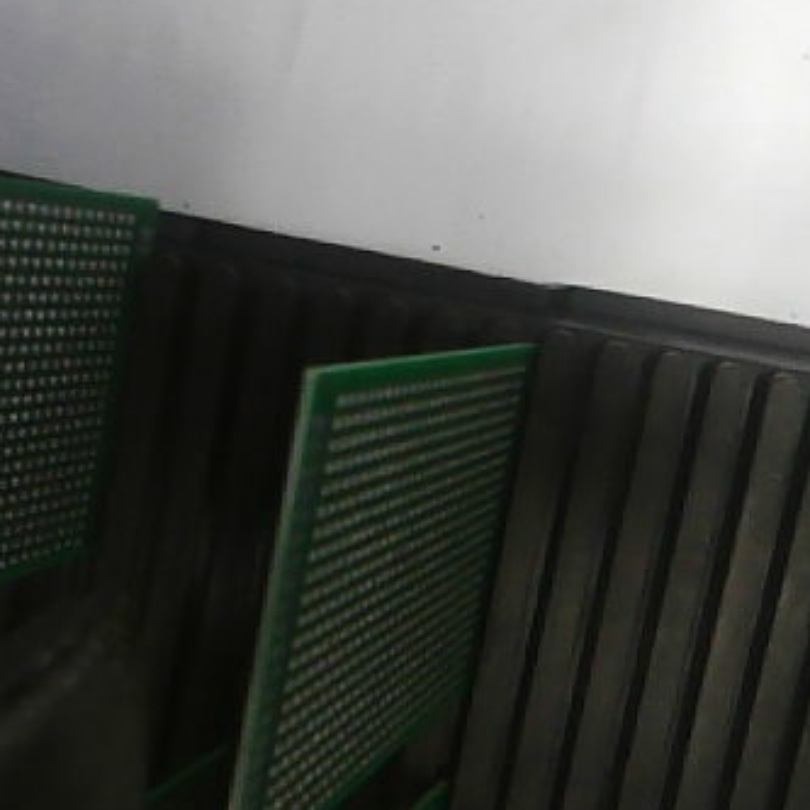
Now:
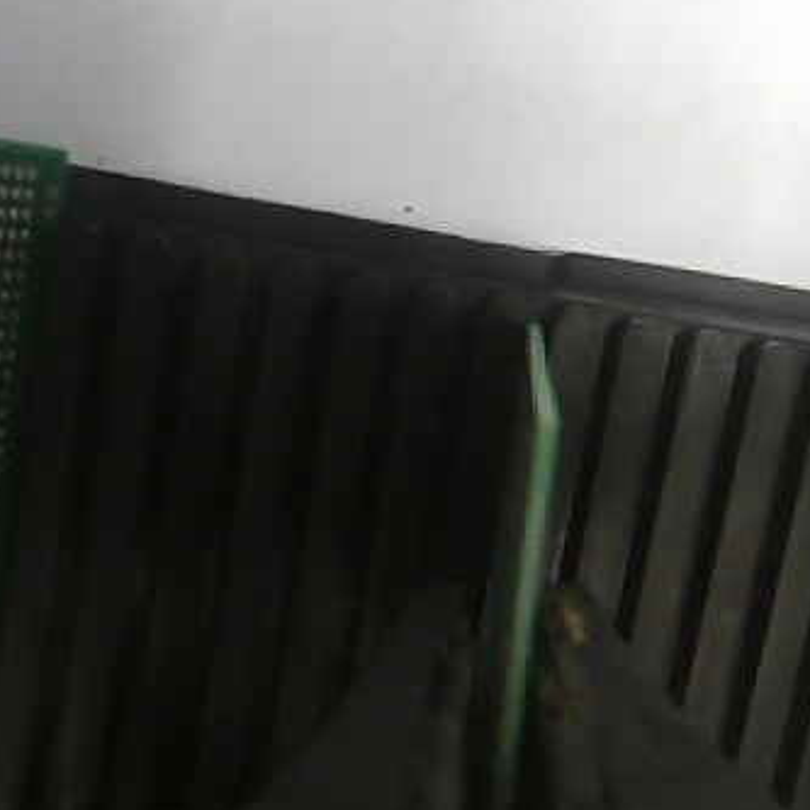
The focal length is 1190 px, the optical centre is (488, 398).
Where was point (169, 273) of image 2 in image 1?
[233, 298]
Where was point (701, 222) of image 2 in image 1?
[685, 263]
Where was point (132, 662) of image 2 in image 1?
[196, 613]
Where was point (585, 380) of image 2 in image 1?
[566, 394]
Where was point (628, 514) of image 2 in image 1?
[604, 504]
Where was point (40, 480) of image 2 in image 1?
[127, 462]
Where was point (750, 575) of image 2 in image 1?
[706, 558]
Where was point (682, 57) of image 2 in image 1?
[670, 123]
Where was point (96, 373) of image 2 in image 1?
[173, 377]
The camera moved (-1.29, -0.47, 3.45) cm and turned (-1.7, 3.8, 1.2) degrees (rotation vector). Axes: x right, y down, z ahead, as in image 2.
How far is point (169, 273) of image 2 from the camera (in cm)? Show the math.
Same point in image 1: (233, 298)
Lens distortion: small
With the camera's turn undone = (233, 298) rotated by (1.7, -3.8, -1.2) degrees = (146, 267)
Disparity in x = 146 - 169 = -23 px
Pixels from centre = 146 - 488 = -342 px
Depth = (focal length × move right - pixels from centre × move ahead) / disparity = (1190 × (-1.29) - (-342) × 3.45) / (-23) = (-1535.1 - (-1179.9)) / (-23) = -355.2 / (-23) = 15.4 cm
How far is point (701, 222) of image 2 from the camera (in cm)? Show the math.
Same point in image 1: (685, 263)
Lens distortion: small
With the camera's turn undone = (685, 263) rotated by (1.7, -3.8, -1.2) degrees = (602, 225)
Disparity in x = 602 - 701 = -99 px
Pixels from centre = 602 - 488 = 114 px
Depth = (focal length × move right - pixels from centre × move ahead) / disparity = (1190 × (-1.29) - 114 × 3.45) / (-99) = (-1535.1 - 393.3) / (-99) = -1928.4 / (-99) = 19.5 cm
